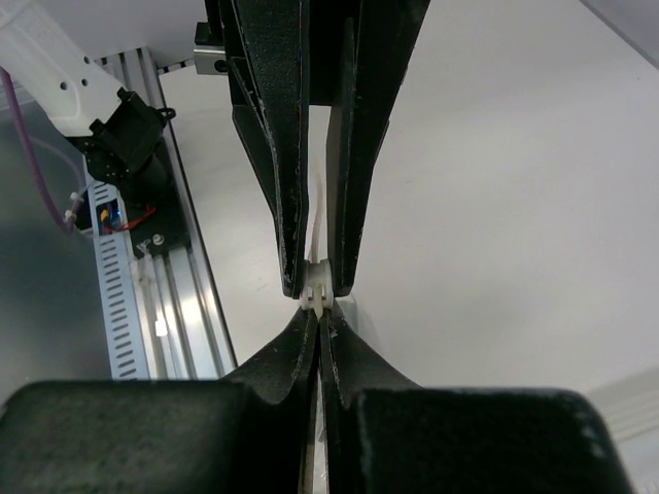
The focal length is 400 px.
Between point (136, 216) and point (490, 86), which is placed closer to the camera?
point (136, 216)

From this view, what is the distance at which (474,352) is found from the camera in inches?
16.74

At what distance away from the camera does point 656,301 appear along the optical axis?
17.28 inches

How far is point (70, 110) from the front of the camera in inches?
14.94

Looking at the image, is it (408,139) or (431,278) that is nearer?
(431,278)

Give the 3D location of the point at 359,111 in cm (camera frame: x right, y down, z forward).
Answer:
(0.8, -3.5, 10.3)

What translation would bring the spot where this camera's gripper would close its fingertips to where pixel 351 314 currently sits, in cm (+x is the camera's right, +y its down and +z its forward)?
(2.9, 5.1, 30.3)

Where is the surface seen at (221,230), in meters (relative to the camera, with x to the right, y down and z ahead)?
(-0.136, -0.026, 0.512)

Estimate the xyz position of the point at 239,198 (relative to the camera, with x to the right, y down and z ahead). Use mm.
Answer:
(-119, -69, 533)

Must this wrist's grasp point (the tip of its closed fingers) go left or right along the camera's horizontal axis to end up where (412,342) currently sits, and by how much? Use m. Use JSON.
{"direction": "right", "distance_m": 0.093}

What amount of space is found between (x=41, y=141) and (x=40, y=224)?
0.154 meters

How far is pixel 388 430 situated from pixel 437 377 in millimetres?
416

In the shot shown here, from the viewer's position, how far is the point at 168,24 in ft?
2.185

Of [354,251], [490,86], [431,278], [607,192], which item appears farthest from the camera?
[490,86]

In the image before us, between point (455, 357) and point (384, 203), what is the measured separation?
206 millimetres

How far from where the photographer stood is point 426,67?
24.52 inches

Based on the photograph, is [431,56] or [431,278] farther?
[431,56]

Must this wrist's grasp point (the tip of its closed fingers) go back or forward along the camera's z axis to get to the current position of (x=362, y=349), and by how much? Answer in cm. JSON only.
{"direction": "back", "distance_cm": 5.4}

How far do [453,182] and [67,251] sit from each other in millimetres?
504

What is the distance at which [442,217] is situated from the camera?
0.501 meters

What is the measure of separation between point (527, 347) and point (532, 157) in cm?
25.9

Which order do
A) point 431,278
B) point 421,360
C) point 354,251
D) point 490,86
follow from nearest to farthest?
point 354,251 < point 421,360 < point 431,278 < point 490,86

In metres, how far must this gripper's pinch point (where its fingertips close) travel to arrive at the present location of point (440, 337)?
0.320

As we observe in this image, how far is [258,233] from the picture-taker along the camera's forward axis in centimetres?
50.6

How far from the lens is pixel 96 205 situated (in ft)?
1.765

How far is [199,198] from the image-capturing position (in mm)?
537

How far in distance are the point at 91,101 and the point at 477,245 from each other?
1.446 ft
